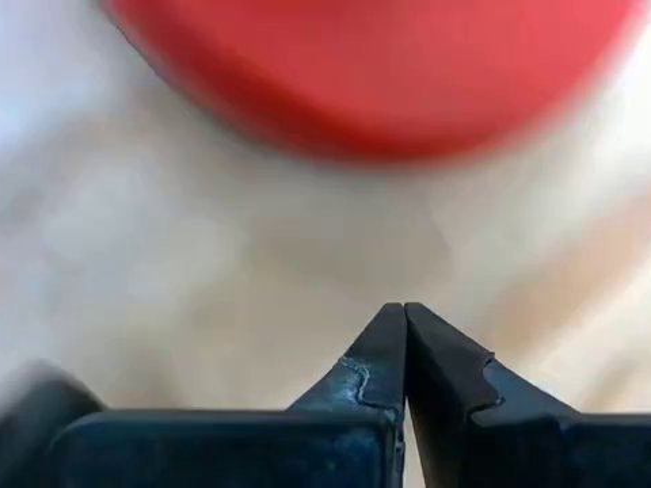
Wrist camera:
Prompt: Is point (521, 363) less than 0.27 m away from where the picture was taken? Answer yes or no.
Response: Yes

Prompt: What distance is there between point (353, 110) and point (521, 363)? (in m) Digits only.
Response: 0.109

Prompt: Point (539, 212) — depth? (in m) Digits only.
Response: 0.139

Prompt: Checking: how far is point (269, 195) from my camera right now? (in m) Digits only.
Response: 0.113

